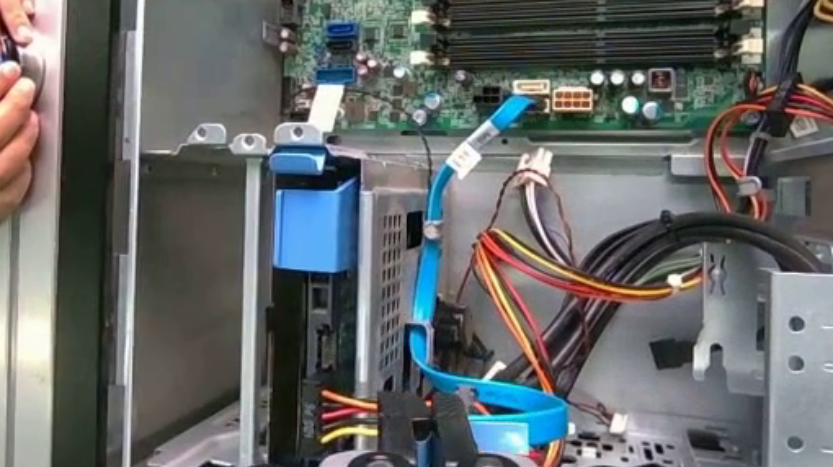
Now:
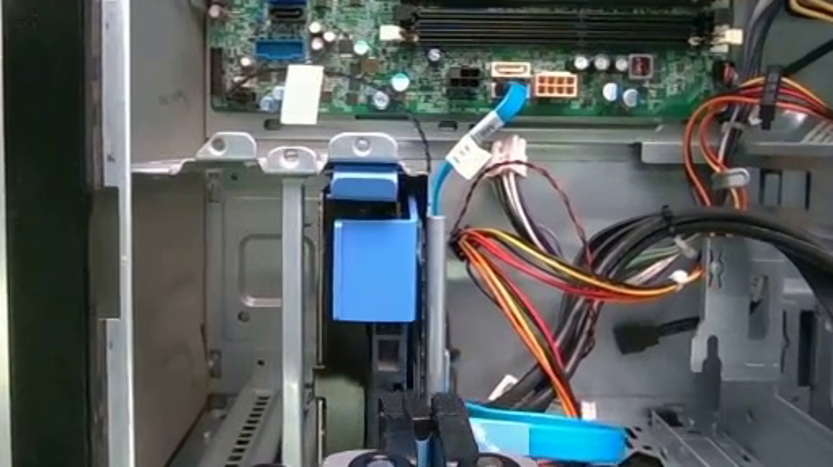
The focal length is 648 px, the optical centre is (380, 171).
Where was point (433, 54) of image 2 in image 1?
[459, 75]
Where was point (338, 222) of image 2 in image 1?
[279, 191]
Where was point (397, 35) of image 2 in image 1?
[425, 59]
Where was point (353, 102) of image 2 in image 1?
[396, 119]
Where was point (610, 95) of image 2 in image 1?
[629, 108]
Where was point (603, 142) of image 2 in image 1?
[631, 155]
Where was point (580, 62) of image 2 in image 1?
[596, 78]
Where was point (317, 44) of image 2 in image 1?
[362, 70]
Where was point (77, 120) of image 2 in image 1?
[104, 113]
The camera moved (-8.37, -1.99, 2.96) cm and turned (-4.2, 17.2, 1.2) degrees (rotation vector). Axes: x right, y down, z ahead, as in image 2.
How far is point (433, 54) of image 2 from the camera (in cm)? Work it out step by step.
Same point in image 1: (459, 75)
Lens distortion: small
Corrected for the turn = (459, 75) rotated by (4.2, -17.2, -1.2) degrees = (260, 25)
Parallax in x = 260 − 433 = -173 px
Pixels from centre = 260 − 380 = -120 px
Depth = (focal length × move right − pixels from centre × move ahead) ÷ parallax = (648 × (-8.37) − (-120) × 2.96) ÷ (-173) = (-5423.76 − (-355.2)) ÷ (-173) = -5068.56 ÷ (-173) = 29.3 cm
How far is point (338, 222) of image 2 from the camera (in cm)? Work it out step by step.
Same point in image 1: (279, 191)
Lens distortion: small
Corrected for the turn = (279, 191) rotated by (4.2, -17.2, -1.2) degrees = (63, 147)
Parallax in x = 63 − 338 = -275 px
Pixels from centre = 63 − 380 = -317 px
Depth = (focal length × move right − pixels from centre × move ahead) ÷ parallax = (648 × (-8.37) − (-317) × 2.96) ÷ (-275) = (-5423.76 − (-938.32)) ÷ (-275) = -4485.44 ÷ (-275) = 16.3 cm
